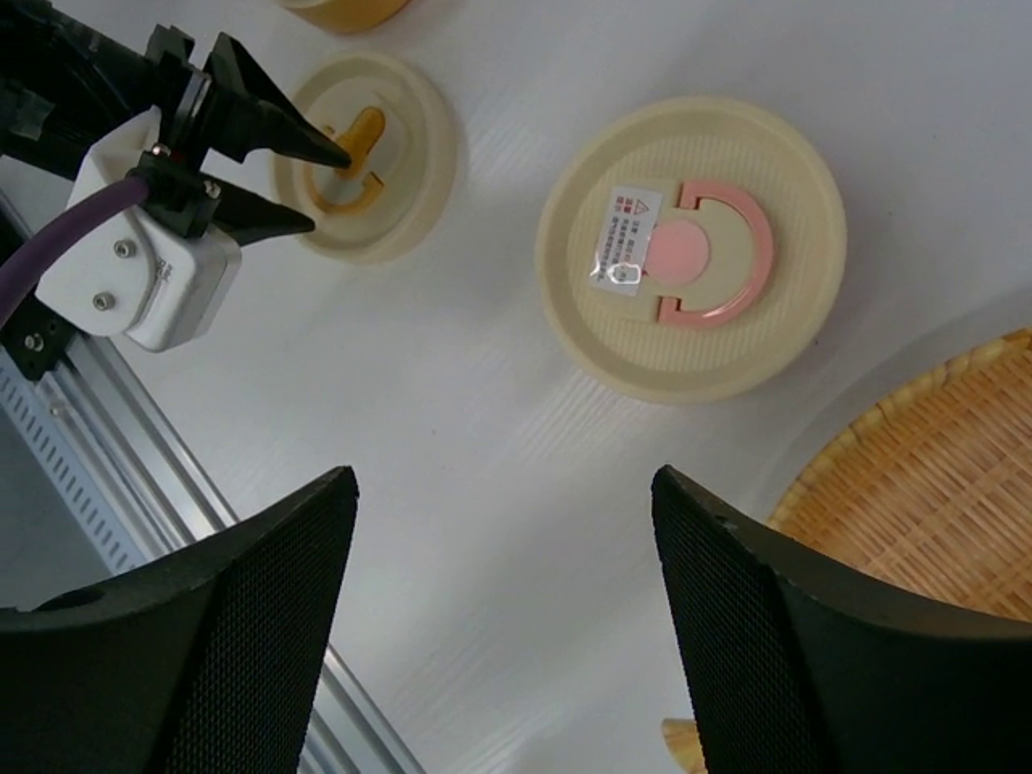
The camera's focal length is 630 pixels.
[request] For the cream plastic lid near <732, 291>, is its width over 8cm?
Options: Yes | No
[reply] Yes
[request] How much distance separates the camera from the cream plastic lid near <732, 291>?
Options: 23cm | 37cm
[reply] 23cm
